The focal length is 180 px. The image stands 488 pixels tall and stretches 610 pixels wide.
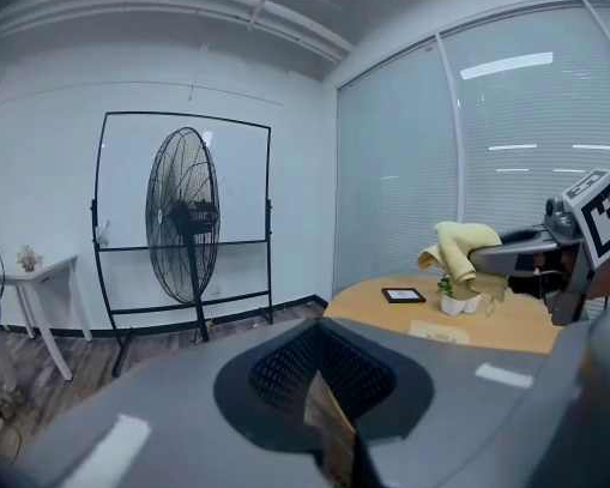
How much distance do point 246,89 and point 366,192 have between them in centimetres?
151.8

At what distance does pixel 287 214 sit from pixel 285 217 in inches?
1.45

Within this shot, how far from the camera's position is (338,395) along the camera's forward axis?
0.088 meters

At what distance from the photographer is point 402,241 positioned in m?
1.166

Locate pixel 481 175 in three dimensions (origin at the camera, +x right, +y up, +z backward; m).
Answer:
(0.951, 0.360, -0.687)

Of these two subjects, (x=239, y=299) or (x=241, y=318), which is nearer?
(x=239, y=299)

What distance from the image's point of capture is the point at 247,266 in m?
1.636

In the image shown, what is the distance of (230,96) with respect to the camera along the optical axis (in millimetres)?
1309

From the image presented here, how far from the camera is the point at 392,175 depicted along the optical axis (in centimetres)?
118.6

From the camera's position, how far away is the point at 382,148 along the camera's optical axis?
122.5 cm

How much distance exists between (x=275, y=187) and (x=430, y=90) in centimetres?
146.7

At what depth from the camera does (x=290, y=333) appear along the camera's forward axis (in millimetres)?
89

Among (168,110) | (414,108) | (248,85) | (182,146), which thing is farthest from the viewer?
(248,85)

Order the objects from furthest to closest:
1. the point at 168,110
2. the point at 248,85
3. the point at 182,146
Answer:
the point at 248,85 → the point at 168,110 → the point at 182,146

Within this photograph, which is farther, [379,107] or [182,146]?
[379,107]

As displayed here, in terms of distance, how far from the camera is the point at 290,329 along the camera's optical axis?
3.74 inches

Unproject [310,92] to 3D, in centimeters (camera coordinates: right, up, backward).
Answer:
(4.6, 174.6, -170.0)

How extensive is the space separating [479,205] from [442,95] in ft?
2.469

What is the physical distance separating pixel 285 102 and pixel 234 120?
784 millimetres

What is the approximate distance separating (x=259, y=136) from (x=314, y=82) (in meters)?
1.280

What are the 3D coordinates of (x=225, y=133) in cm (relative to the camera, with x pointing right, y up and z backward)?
(-58.8, 79.4, -113.6)

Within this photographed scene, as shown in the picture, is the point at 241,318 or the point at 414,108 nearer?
the point at 414,108

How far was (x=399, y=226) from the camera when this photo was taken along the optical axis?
3.858ft
